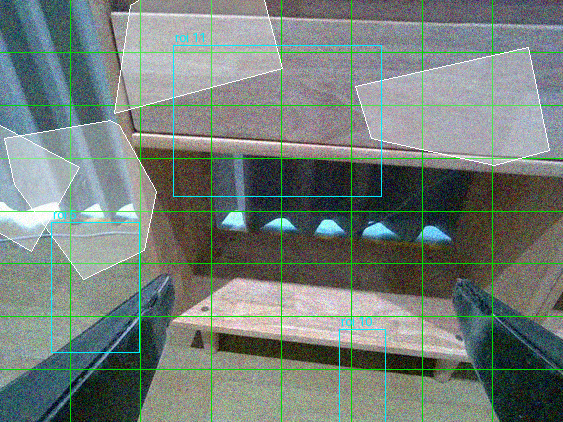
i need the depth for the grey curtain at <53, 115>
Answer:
roughly 930 mm
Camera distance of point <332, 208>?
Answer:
roughly 894 mm
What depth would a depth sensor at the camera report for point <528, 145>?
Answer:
roughly 380 mm
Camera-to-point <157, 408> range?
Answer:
roughly 643 mm
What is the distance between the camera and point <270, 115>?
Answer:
roughly 398 mm
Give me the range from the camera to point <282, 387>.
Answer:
roughly 670 mm
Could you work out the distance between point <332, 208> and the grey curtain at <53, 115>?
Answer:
roughly 781 mm
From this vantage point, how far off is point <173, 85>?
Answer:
roughly 393 mm
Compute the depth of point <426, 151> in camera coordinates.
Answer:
roughly 402 mm
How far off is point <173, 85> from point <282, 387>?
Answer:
roughly 564 mm
